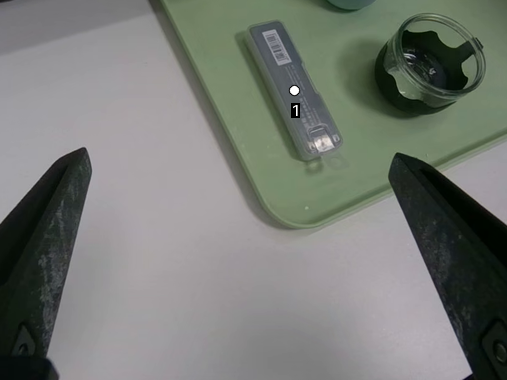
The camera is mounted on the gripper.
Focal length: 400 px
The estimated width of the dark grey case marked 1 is 36 mm.
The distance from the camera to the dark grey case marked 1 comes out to 327 mm.
